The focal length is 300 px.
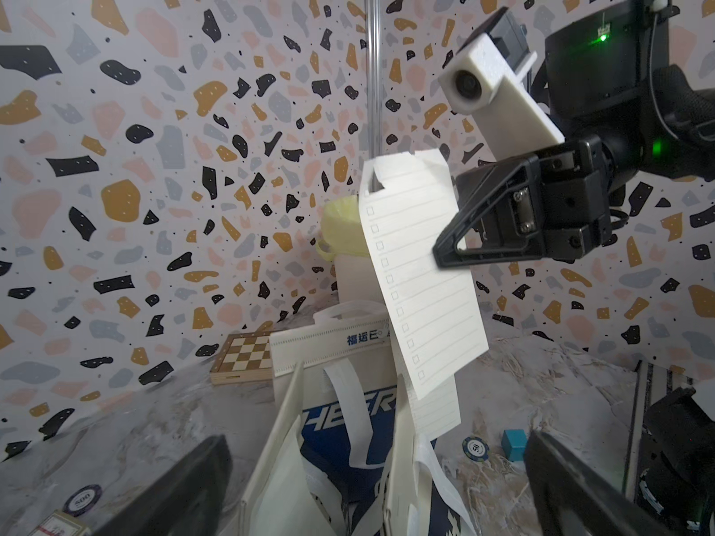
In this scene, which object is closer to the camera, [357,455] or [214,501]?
[214,501]

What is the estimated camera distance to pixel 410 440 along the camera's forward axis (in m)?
0.222

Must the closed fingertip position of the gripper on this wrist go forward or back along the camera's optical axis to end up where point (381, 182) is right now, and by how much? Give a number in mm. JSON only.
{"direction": "forward", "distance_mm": 84}

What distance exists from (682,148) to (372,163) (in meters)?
0.219

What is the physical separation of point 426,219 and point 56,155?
1.845 feet

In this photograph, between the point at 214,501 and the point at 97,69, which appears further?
the point at 97,69

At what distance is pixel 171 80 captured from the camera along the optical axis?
0.544 metres

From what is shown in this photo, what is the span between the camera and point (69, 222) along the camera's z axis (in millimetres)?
493

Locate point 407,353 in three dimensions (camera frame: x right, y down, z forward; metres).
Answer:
(0.030, 0.047, 0.172)

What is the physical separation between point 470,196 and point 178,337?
2.148 feet

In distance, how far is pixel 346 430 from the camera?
0.308 metres

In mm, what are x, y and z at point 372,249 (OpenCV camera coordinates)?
(9, -10, 173)

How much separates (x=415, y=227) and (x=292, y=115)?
2.084 feet

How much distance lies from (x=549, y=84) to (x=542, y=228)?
10.6 centimetres

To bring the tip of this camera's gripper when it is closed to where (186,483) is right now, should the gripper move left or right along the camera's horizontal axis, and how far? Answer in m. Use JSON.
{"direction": "left", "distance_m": 0.050}

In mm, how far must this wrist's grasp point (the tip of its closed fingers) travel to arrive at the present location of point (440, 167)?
160

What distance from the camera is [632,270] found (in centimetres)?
55.4

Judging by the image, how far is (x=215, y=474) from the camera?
8.9cm

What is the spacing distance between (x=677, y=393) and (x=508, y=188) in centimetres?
37.8

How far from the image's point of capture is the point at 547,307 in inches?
26.86

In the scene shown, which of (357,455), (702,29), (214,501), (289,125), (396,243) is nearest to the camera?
(214,501)

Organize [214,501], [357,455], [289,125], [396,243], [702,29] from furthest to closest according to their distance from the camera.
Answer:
1. [289,125]
2. [702,29]
3. [357,455]
4. [396,243]
5. [214,501]

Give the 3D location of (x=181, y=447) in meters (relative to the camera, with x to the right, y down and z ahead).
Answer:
(-0.269, 0.260, 0.476)

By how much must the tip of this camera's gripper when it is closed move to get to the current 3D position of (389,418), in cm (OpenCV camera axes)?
(2.9, 10.0, 22.8)

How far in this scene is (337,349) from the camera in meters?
0.277

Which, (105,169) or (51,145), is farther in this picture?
(105,169)

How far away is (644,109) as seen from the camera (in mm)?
198
